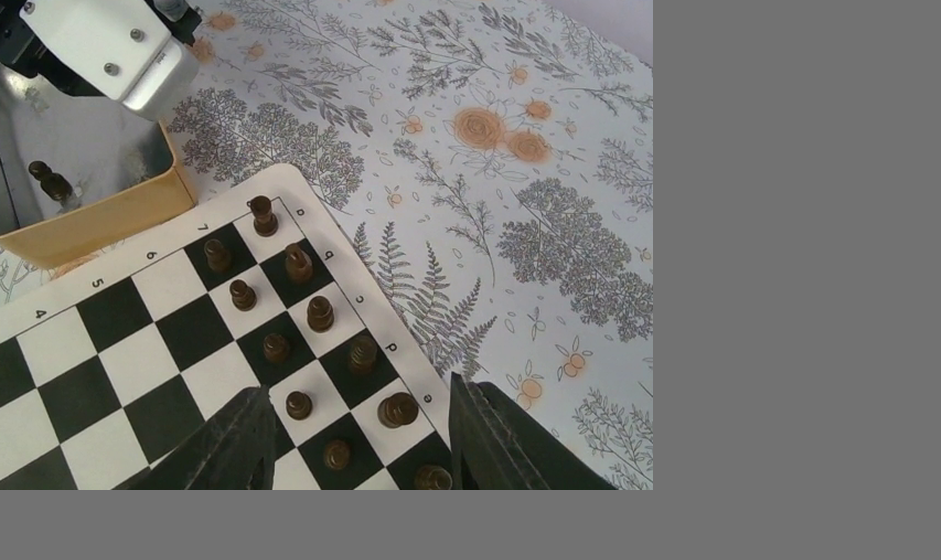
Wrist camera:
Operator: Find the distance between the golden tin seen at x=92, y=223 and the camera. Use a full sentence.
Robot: From where the picture was taken, the golden tin seen at x=92, y=223 is about 0.295 m away.
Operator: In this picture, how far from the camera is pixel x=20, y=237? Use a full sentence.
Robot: From where the picture was taken, pixel x=20, y=237 is about 0.279 m away.
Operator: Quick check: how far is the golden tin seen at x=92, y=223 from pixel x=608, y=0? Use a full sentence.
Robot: A string stretched from the golden tin seen at x=92, y=223 to pixel x=608, y=0 would measure 0.438 m.
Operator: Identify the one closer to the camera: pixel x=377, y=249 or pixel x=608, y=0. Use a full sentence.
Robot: Of pixel x=377, y=249 and pixel x=608, y=0, the camera is closer to pixel x=377, y=249.
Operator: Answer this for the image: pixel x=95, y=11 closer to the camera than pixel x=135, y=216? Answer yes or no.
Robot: Yes
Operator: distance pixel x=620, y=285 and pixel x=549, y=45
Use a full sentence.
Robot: Between pixel x=620, y=285 and pixel x=549, y=45, the distance is 0.219 m.
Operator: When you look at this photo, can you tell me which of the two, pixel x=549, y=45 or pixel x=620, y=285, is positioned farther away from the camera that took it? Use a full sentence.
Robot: When pixel x=549, y=45 and pixel x=620, y=285 are compared by camera distance, the farther is pixel x=549, y=45.
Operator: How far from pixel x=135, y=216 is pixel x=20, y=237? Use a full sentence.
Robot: Pixel x=20, y=237 and pixel x=135, y=216 are 0.062 m apart.
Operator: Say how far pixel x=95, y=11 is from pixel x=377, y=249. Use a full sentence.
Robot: The direct distance between pixel x=95, y=11 and pixel x=377, y=249 works out to 0.206 m.
